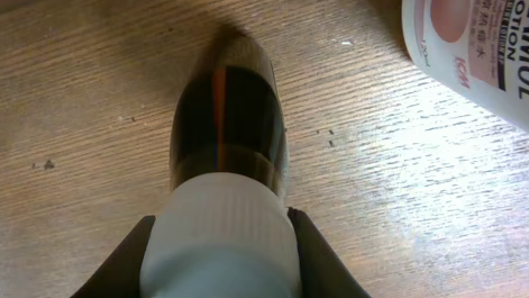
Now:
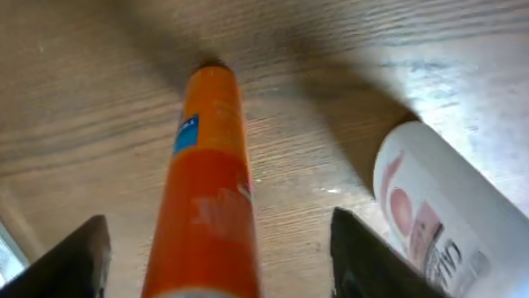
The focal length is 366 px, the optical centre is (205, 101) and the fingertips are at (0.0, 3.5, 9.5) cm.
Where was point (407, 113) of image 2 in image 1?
out of view
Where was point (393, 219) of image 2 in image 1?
[435, 33]
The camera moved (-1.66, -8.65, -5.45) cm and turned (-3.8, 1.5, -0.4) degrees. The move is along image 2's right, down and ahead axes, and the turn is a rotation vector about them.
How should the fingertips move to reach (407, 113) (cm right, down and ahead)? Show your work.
Match in image 1: out of view, so can't triangulate
Depth by eye ≈ 18.6 cm
Right of the camera = (x − centre x) × depth ÷ focal length = (407 − 205) × 18.6 ÷ 366 = 10.3 cm
Down from the camera = (y − centre y) × depth ÷ focal length = (113 − 101) × 18.6 ÷ 366 = 0.6 cm
Offset = (right, down, depth) − fingertips = (10.3, 0.6, 18.6) − (0.0, 3.5, 9.5) = (10.3, -2.9, 9.1) cm
Between the fingers? no
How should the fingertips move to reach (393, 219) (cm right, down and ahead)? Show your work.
Match in image 1: (435, 33)
Lens distortion: small
With the camera's turn undone = (435, 33) rotated by (3.8, -1.5, 0.4) degrees = (426, 10)
Parallax in y = 10 − 219 = -209 px
Pixels from centre = 10 − 101 = -91 px
Depth = (focal length × move down − pixels from centre × move ahead) ÷ parallax = (366 × (-8.65) − (-91) × (-5.45)) ÷ (-209) = (-3165.9 − 495.95) ÷ (-209) = -3661.85 ÷ (-209) = 17.5 cm
Right of the camera = (x − centre x) × depth ÷ focal length = (393 − 205) × 17.5 ÷ 366 = 9.0 cm
Down from the camera = (y − centre y) × depth ÷ focal length = (219 − 101) × 17.5 ÷ 366 = 5.6 cm
Offset = (right, down, depth) − fingertips = (9.0, 5.6, 17.5) − (0.0, 3.5, 9.5) = (9.0, 2.1, 8.0) cm
Between the fingers? no
